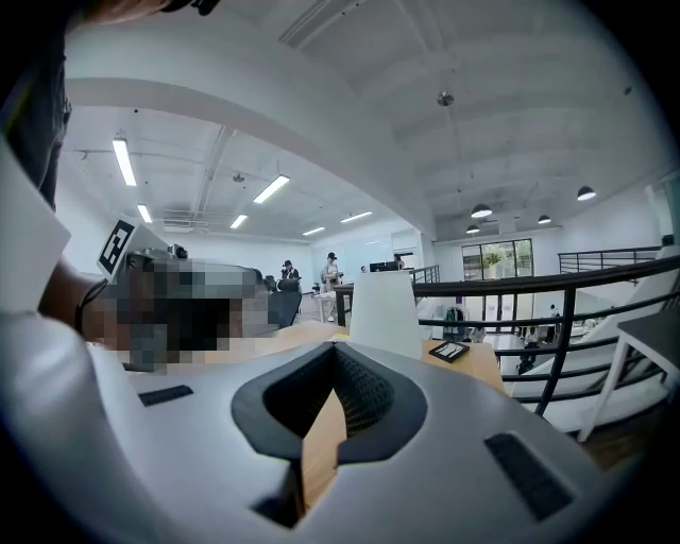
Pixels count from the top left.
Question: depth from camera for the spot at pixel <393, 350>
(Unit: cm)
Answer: 27.2 cm

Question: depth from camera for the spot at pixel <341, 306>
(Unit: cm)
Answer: 139.5 cm

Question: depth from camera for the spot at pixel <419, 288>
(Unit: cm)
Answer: 92.3 cm

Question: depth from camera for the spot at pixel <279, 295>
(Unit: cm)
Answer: 175.2 cm

